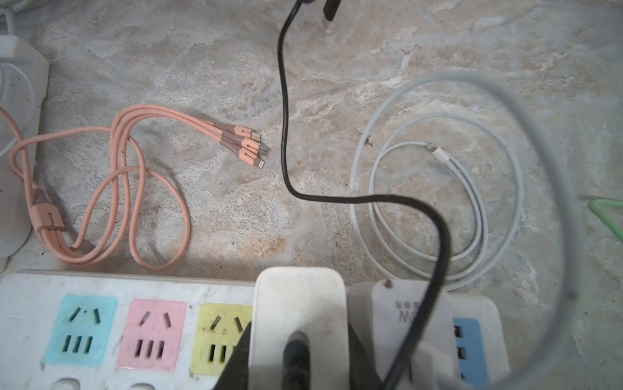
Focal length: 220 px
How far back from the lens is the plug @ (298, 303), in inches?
Depth: 2.9 inches.
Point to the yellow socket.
(221, 338)
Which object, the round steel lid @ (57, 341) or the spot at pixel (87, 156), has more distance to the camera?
This image doesn't seem to have a round steel lid in it.
